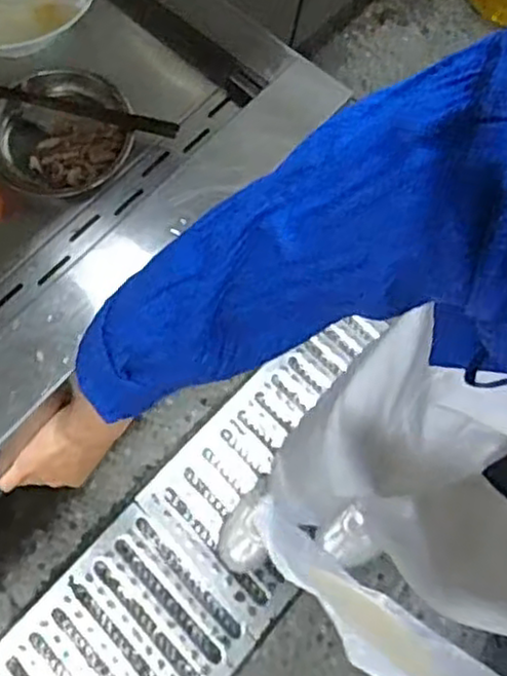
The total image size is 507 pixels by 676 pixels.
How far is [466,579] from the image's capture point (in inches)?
33.10

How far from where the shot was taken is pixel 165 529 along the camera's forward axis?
1.309 meters

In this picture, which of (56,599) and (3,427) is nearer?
(3,427)

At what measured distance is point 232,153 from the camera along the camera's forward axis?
2.187 feet

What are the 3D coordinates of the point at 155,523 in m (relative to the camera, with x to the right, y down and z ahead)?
(-0.173, 0.303, 1.309)

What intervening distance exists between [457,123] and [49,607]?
1213mm

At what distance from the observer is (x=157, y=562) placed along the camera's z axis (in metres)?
1.291

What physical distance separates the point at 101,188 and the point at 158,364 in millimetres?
284

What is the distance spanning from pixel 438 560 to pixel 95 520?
64.4cm

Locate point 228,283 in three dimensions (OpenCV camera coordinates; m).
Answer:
(-0.014, -0.030, 0.371)

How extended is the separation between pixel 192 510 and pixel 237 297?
0.996 m

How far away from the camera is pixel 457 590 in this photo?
2.837ft

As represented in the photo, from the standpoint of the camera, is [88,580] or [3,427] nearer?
[3,427]

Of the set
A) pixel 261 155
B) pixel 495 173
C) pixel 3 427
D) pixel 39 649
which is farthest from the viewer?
pixel 39 649

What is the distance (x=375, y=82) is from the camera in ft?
5.468

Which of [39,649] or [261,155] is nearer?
[261,155]

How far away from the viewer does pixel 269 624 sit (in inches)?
50.61

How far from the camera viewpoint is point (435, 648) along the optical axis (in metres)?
0.355

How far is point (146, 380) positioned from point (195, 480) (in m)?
0.875

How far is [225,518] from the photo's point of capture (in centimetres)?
132.3

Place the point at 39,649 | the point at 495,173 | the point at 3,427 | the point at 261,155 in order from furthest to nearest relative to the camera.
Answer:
the point at 39,649 > the point at 261,155 > the point at 3,427 > the point at 495,173

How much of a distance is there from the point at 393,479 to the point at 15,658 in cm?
75.4

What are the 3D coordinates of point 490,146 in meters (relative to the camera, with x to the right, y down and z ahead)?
(0.072, -0.060, 0.221)
